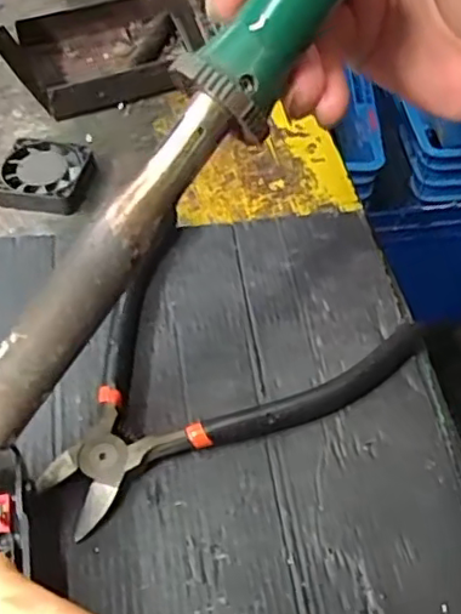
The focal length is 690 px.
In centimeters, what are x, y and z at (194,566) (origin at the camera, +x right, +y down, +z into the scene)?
(-1.2, 9.0, 23.3)

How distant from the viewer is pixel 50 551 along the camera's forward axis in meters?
0.24

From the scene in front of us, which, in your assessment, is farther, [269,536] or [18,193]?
[18,193]

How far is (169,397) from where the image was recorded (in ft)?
0.91

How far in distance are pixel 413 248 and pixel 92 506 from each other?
0.96m

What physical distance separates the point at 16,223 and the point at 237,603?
214 mm

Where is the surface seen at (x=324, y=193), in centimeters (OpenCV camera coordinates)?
(4.8, -5.6, 35.5)

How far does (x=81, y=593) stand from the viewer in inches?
9.01

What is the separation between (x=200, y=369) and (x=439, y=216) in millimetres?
903

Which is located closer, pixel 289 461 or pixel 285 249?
pixel 289 461

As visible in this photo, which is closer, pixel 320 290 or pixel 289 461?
pixel 289 461

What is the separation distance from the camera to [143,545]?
9.44 inches

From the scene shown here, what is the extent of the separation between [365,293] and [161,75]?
0.588ft

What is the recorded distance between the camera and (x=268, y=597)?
225 millimetres

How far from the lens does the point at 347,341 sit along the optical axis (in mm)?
291

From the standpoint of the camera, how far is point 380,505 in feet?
0.80

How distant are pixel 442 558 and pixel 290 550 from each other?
0.05 m

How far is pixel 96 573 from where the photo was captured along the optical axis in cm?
23.4

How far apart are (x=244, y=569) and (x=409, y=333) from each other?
0.380 ft

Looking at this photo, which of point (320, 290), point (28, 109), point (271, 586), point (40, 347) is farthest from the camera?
point (28, 109)

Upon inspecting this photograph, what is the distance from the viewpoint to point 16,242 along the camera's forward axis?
0.34m

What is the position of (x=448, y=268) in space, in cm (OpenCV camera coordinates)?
(36.3, -6.2, 114.8)

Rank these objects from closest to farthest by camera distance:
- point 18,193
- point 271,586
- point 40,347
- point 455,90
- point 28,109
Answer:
point 40,347, point 271,586, point 455,90, point 18,193, point 28,109
